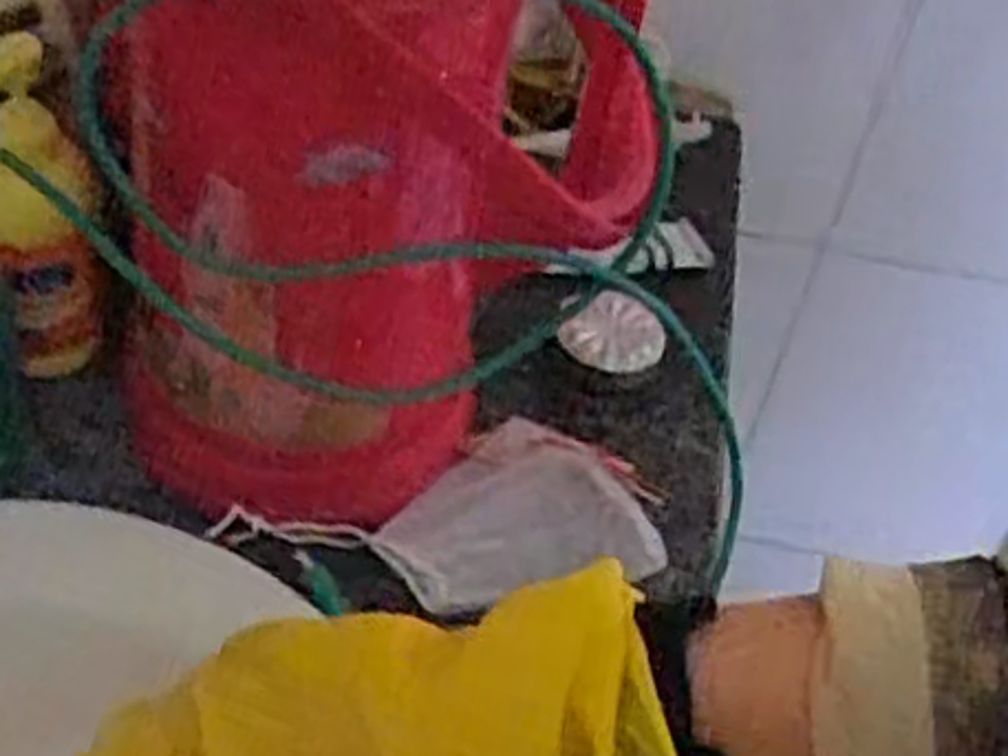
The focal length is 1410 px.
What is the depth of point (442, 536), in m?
0.636
